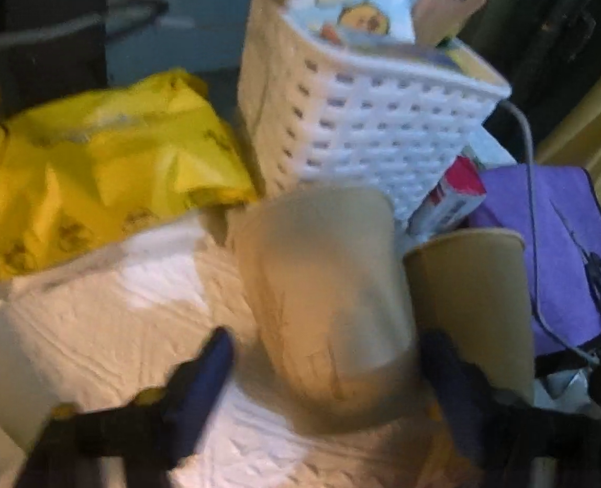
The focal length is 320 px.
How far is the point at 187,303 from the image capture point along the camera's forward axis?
0.15 metres

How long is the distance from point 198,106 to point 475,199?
161 mm

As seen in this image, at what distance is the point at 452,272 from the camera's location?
0.12 m

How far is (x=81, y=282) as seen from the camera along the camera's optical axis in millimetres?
137

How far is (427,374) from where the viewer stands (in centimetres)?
10.2

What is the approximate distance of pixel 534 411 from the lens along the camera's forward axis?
0.06 m

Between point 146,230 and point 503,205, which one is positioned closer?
point 146,230

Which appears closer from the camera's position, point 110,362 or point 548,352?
point 110,362

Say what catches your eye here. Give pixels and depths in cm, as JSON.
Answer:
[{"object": "white basket", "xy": [358, 123], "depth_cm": 10.5}, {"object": "white paper towel", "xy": [130, 311], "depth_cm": 13.7}, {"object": "yellow packet", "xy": [108, 181], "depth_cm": 10.6}]

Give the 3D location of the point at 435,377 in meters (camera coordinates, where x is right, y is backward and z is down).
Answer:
(0.045, -0.096, 0.046)

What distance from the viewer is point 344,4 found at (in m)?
0.09

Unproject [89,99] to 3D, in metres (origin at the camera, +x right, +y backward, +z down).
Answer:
(-0.101, -0.117, -0.068)

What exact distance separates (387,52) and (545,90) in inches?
30.58

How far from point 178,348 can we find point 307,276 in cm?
7.6

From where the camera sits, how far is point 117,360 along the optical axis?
12.5 cm

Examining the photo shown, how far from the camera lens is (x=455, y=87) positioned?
98 mm

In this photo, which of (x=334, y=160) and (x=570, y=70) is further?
(x=570, y=70)

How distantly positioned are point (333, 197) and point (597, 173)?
2.830ft
